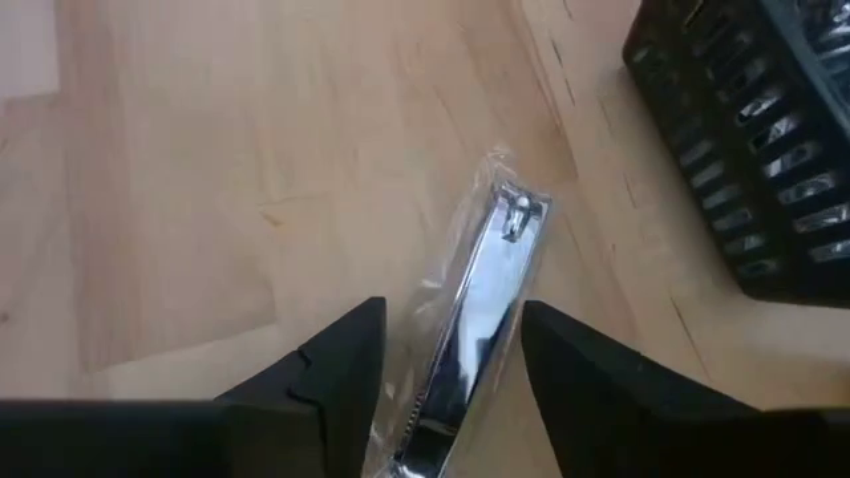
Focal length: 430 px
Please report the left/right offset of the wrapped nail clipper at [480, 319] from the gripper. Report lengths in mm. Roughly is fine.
4 mm to the right
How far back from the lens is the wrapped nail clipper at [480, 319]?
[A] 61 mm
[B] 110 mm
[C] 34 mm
[B] 110 mm
